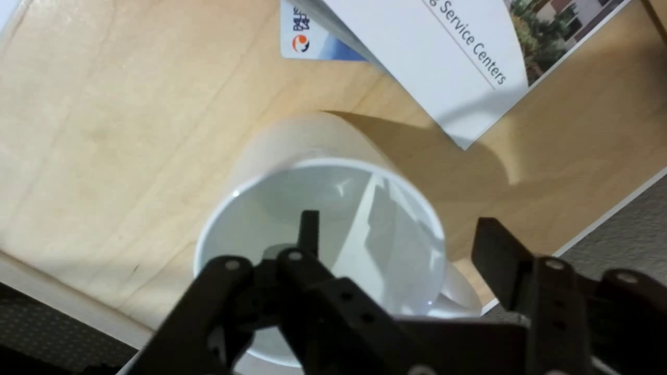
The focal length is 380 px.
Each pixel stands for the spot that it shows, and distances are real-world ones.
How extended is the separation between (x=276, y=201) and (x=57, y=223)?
13.0 cm

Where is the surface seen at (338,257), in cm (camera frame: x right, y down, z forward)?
(0.3, 3.8, 21.5)

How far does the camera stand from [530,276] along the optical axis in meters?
0.123

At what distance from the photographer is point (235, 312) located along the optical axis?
104mm

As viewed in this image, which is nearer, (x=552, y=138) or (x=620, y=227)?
(x=552, y=138)

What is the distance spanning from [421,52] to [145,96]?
148 millimetres

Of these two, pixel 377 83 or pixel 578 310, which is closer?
pixel 578 310

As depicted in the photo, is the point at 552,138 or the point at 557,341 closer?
the point at 557,341

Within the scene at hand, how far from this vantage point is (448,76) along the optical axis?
0.694 feet

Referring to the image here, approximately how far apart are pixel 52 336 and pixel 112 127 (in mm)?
1230

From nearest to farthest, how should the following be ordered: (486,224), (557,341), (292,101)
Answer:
(557,341) → (486,224) → (292,101)

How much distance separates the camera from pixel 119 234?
23.3 centimetres

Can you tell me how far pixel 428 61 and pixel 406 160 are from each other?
5.9 cm

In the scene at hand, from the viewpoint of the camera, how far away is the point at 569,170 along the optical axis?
0.252 meters

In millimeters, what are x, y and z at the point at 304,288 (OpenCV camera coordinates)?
(-8, 26, 101)

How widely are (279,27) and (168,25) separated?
0.054m

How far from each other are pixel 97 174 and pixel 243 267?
0.500 ft

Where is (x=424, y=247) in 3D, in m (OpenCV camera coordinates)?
(0.038, 0.024, 0.159)

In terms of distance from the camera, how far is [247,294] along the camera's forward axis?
4.28 inches

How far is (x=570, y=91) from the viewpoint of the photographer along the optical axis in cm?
22.8

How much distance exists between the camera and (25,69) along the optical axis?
18.9 centimetres

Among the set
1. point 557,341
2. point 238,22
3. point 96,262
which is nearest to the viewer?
point 557,341

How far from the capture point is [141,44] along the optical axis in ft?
0.623
